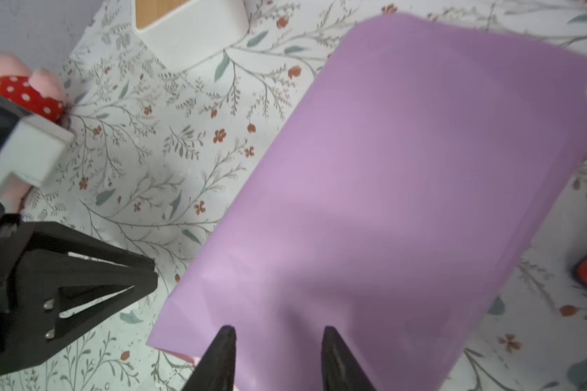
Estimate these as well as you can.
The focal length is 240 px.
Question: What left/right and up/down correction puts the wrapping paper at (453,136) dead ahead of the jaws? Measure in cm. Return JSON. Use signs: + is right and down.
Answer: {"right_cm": 8.7, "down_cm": -6.4}

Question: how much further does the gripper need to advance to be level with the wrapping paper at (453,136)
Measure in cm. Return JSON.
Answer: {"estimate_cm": 5.9}

